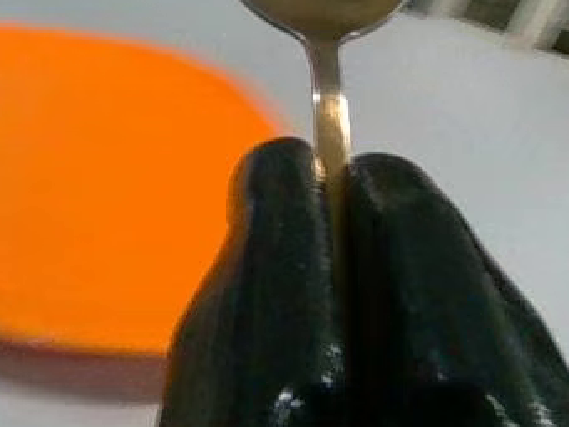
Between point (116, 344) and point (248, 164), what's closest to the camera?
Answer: point (248, 164)
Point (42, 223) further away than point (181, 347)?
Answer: yes
